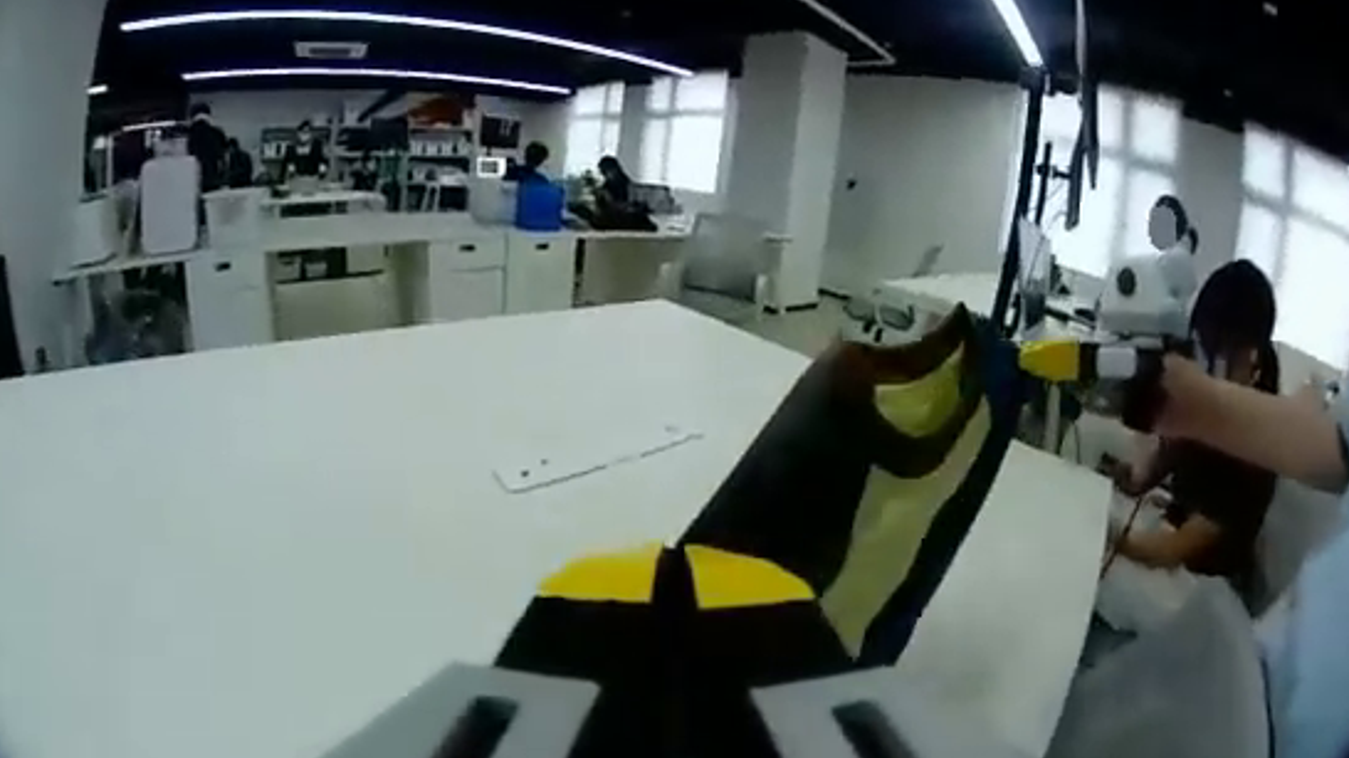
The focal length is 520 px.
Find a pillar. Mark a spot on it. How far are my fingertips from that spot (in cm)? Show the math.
Where the fingertips would meet: pixel (657, 529), depth ~ 12.4 cm
Pillar: pixel (781, 169), depth ~ 443.1 cm
Forward = object depth - fingertip depth = 443.1 - 12.4 = 430.7 cm
Right of the fingertips ~ 102.3 cm
Down from the fingertips ~ -147.5 cm
Total distance = sqrt(forward**2 + right**2 + down**2) = sqrt(430.7**2 + 102.3**2 + (-147.5)**2) = 466.6 cm
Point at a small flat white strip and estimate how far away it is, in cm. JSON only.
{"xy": [596, 460], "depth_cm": 63.3}
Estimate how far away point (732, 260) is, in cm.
317.7
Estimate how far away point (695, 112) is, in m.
5.561
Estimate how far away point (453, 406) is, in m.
0.716
